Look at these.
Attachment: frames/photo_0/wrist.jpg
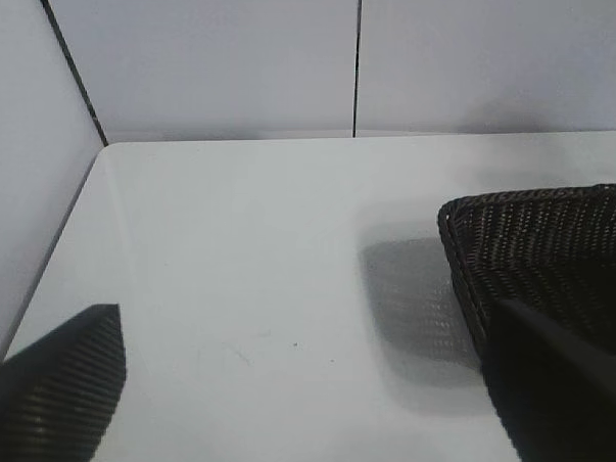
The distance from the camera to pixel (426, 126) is 29.0 inches.
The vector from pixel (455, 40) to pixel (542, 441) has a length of 24.1 inches.
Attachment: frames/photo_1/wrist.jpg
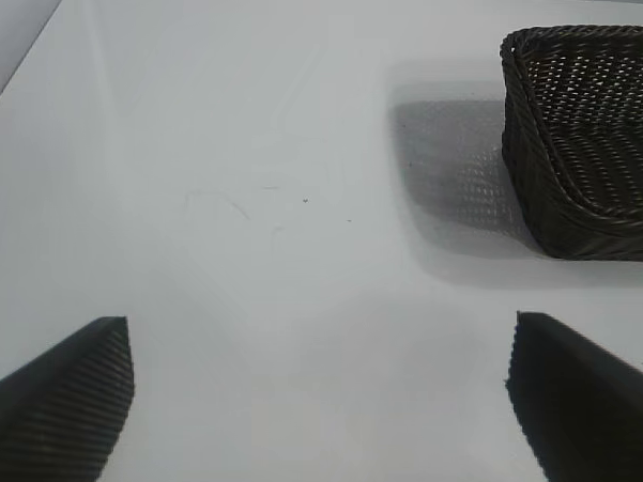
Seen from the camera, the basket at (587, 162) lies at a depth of 20.7 inches.
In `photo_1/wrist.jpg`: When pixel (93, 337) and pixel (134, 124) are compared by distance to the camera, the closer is pixel (93, 337).
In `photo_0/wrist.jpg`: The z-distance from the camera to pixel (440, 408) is 17.9 inches.
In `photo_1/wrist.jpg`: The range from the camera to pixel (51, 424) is 3.5 inches.
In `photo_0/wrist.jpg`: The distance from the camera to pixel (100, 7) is 23.9 inches.
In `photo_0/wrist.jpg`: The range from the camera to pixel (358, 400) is 18.3 inches.
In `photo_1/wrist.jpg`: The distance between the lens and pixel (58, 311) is 16.5 inches.
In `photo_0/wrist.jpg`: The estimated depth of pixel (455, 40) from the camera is 25.0 inches.
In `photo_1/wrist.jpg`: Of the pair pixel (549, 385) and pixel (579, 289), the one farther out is pixel (579, 289).
